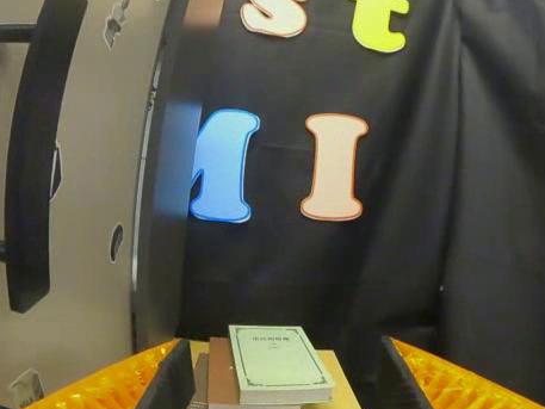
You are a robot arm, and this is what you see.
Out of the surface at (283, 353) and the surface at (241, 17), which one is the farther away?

The surface at (241, 17)

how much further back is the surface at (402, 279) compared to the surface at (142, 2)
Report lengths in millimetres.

621 mm

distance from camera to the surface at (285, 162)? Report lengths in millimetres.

875 mm

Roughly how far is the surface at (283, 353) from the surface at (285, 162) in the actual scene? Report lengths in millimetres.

476 mm

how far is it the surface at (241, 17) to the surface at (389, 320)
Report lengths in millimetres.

945 mm

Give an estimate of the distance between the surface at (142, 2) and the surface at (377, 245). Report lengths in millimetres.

809 mm

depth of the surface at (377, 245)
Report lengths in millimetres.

920 mm

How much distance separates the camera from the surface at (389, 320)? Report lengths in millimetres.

921 mm

